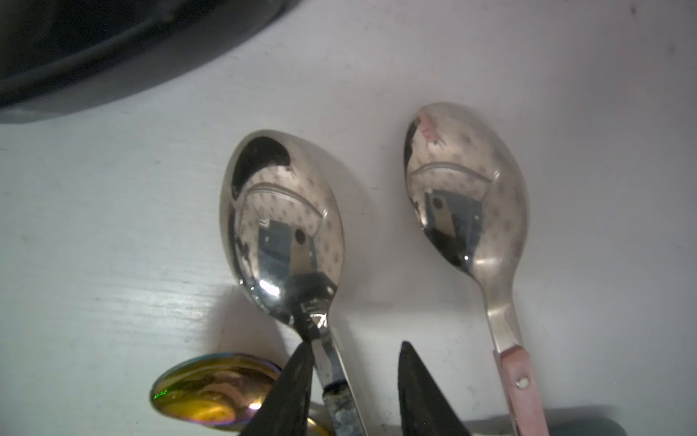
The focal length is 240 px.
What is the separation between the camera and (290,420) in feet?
0.220

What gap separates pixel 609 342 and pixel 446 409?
0.137 metres

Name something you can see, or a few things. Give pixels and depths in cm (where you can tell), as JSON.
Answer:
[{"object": "dark speckled handle", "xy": [344, 413]}, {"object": "iridescent spoon", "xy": [212, 392], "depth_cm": 9.0}]

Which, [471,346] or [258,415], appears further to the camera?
[471,346]

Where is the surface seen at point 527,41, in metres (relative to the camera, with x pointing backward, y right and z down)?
(-0.094, 0.069, -0.063)

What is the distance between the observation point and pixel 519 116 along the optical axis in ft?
0.328

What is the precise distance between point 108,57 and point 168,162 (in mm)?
31

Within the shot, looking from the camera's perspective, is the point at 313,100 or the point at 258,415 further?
the point at 313,100

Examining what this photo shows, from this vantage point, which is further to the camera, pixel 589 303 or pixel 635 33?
pixel 589 303

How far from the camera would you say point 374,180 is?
0.322 feet

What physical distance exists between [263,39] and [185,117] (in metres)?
0.037

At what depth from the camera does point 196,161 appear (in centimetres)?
8.8

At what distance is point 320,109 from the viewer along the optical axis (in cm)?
9.0

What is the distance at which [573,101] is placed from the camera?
0.101 meters

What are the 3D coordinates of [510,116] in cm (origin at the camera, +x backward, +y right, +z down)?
(-9.9, 6.6, -3.8)

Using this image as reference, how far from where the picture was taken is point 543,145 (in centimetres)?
10.4

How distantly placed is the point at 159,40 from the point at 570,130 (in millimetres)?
150

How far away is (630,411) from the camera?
14.7 centimetres
